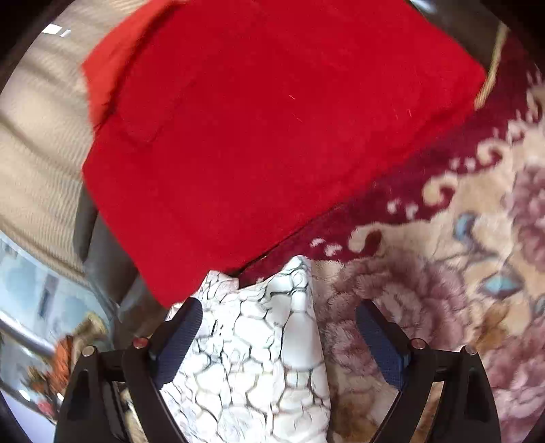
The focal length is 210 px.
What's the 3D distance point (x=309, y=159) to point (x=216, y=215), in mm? Approximately 187 millimetres.
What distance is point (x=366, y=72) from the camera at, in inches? Approximately 8.5 inches.
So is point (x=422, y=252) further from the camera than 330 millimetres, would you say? No.
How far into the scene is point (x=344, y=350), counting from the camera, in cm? Approximately 15.2 centimetres.
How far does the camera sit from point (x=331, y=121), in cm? Approximately 25.9 centimetres.
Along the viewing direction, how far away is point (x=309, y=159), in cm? Approximately 28.7 centimetres.
